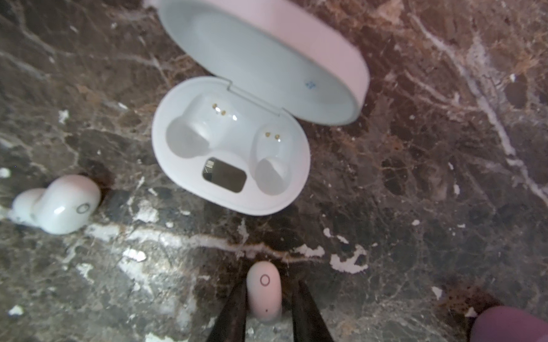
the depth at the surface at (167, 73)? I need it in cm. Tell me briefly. In camera coordinates, the surface at (167, 73) has a depth of 8.7cm.
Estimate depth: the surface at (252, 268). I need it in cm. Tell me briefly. In this image, the depth of the surface at (252, 268) is roughly 9.5cm.
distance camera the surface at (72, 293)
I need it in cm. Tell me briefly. Measured from the camera, the surface at (72, 293) is 8.6cm away.
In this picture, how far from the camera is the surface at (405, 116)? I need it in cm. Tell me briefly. The surface at (405, 116) appears at a camera distance of 10.8cm.
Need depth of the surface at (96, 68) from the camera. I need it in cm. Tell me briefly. In camera coordinates, the surface at (96, 68) has a depth of 8.3cm.
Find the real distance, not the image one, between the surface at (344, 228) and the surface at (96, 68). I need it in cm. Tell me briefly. The surface at (96, 68) lies at a distance from the surface at (344, 228) of about 12.9cm.
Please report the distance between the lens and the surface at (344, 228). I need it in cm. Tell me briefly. Seen from the camera, the surface at (344, 228) lies at a depth of 10.6cm.
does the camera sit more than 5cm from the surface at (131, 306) Yes.
